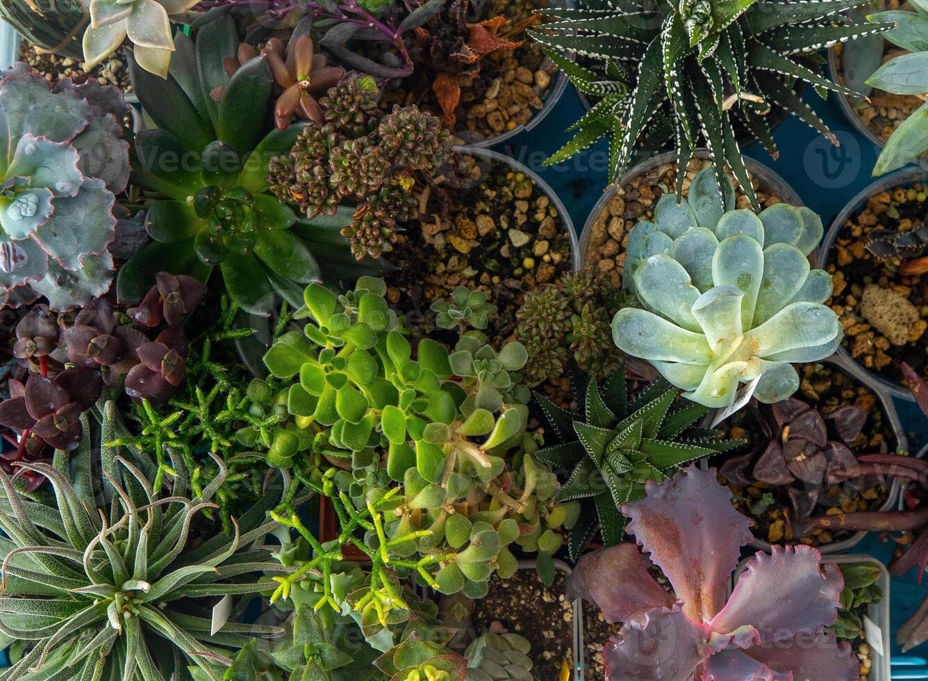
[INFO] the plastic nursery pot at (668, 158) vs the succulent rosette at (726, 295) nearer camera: the succulent rosette
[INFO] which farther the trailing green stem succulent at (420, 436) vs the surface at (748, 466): the surface at (748, 466)
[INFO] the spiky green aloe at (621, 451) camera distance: 30.9 cm
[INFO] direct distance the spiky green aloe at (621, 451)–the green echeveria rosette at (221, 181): 15.9 cm
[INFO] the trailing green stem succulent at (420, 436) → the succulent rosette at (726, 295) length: 9.7 cm
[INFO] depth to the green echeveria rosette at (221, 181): 31.3 cm
